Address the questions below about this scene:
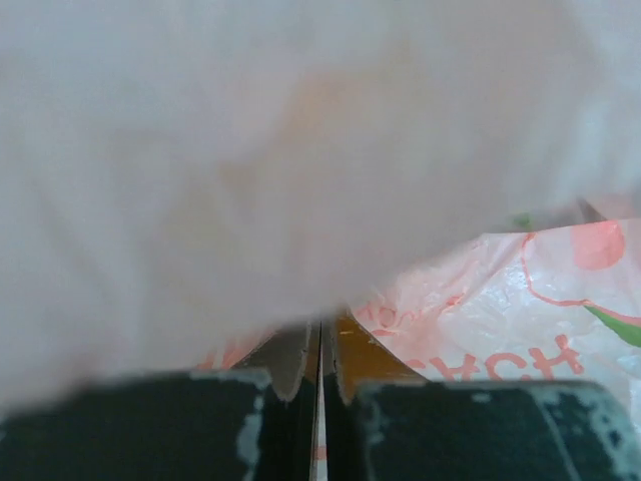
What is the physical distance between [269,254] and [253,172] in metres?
0.04

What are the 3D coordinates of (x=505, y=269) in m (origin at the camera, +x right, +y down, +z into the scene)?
(0.081, 0.012, 0.188)

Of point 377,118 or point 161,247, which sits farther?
point 377,118

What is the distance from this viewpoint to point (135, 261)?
18.1 centimetres

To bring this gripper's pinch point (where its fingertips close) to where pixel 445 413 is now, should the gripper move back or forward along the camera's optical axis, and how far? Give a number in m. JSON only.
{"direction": "back", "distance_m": 0.118}

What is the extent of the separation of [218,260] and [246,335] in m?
0.03

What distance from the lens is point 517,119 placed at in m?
0.21

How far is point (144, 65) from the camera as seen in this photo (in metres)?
0.19

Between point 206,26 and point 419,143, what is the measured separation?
111mm

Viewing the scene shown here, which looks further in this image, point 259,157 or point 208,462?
point 259,157

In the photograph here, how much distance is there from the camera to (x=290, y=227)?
19.3 cm

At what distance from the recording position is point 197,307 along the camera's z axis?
0.18 m

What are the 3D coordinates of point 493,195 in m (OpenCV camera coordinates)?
(0.083, -0.021, 0.205)

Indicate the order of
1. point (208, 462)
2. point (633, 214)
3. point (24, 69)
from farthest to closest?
point (633, 214) → point (24, 69) → point (208, 462)

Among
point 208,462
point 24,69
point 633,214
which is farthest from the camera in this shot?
point 633,214

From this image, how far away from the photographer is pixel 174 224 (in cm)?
18.6

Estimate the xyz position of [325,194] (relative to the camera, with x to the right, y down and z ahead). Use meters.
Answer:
(0.002, -0.021, 0.198)

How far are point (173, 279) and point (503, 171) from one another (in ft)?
0.52

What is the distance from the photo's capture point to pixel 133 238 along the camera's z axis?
0.597 ft

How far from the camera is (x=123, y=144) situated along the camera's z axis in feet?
0.61

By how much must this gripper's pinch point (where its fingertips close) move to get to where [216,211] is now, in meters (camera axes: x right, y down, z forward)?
(-0.046, -0.031, 0.040)

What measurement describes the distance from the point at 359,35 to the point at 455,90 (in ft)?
0.17

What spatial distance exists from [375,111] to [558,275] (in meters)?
0.11

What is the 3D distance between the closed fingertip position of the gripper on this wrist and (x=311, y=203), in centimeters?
5.9

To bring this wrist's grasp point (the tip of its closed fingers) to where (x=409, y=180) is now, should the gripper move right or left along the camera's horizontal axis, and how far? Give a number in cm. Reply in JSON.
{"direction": "right", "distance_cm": 4.1}

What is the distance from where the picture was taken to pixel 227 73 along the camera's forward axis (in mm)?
197

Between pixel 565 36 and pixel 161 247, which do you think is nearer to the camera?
pixel 161 247
